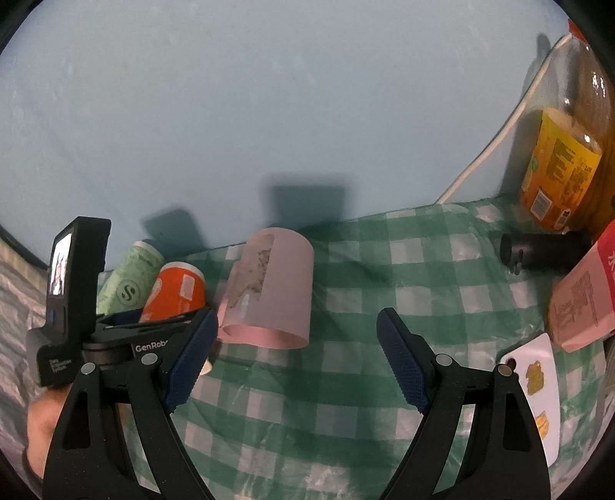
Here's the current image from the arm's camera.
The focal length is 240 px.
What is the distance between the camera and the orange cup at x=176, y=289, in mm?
217 millimeters
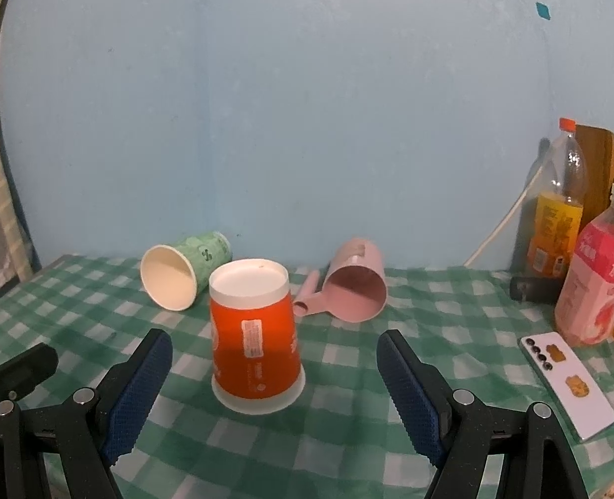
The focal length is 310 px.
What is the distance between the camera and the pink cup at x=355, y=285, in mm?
390 millimeters
